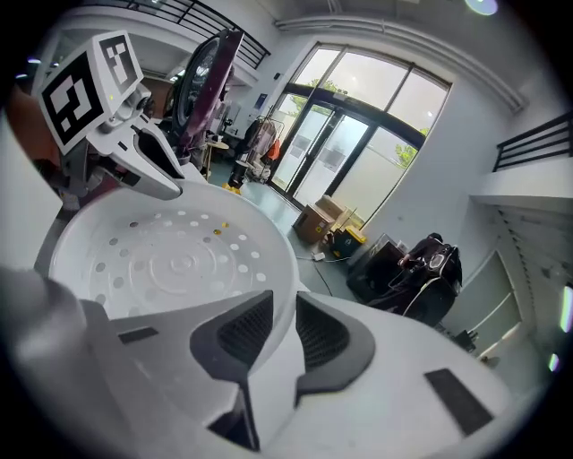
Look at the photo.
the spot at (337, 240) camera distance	222 cm
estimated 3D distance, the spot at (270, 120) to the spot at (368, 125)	214 cm
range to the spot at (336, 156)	254 cm
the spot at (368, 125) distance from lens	205 cm
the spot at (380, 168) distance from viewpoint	214 cm
